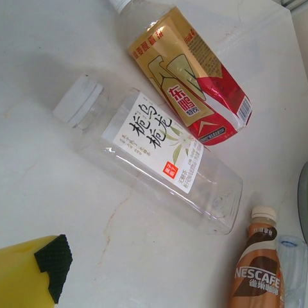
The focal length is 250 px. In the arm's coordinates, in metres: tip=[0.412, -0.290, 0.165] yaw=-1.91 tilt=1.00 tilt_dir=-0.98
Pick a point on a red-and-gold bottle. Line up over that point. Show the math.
Red-and-gold bottle: pixel (191, 77)
Spot straight below the gripper: (67, 238)
Offset right in the image ≈ 0.077 m
Offset up in the image ≈ 0.147 m
Image right, in the arm's axes = (cos(yaw), sin(yaw)) = (cos(-1.91), sin(-1.91)) = (-0.333, -0.943)
Image up, in the arm's axes = (-sin(yaw), cos(yaw)) = (0.943, -0.333)
Move = offset right · image right + offset up · image up = 0.077 · (-0.333, -0.943) + 0.147 · (0.943, -0.333) = (0.113, -0.122) m
Goal = tip + move = (0.412, -0.290) + (0.113, -0.122) = (0.525, -0.412) m
Length of the move = √(0.113² + (-0.122)²) = 0.166 m
Lined up to begin with (within 0.02 m)? 0.166 ≥ 0.02, so no
